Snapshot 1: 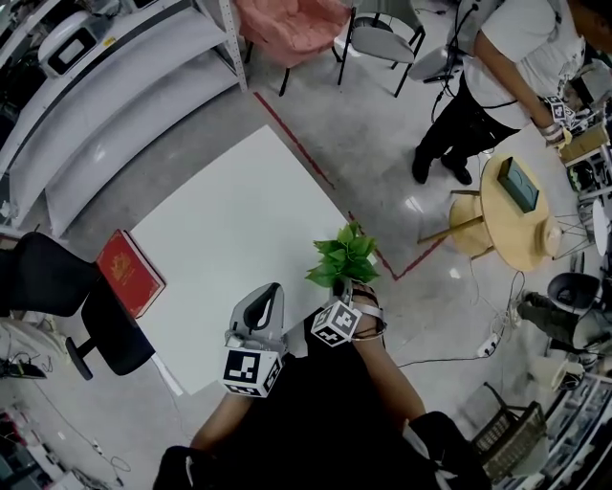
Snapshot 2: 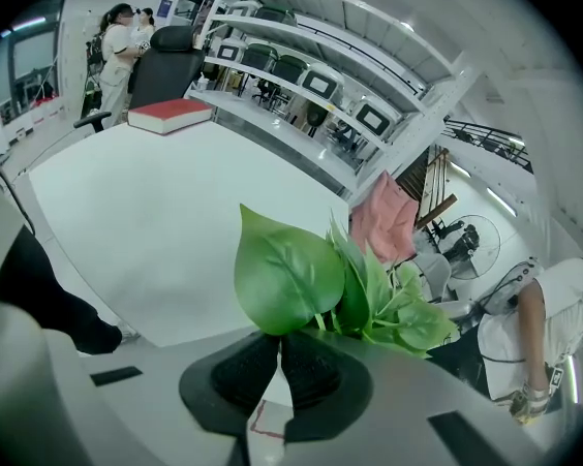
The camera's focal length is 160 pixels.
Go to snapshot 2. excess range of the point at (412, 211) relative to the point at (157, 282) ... 139.5 cm
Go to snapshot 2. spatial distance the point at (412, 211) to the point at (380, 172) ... 80.4 cm
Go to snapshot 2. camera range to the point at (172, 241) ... 20.9 cm
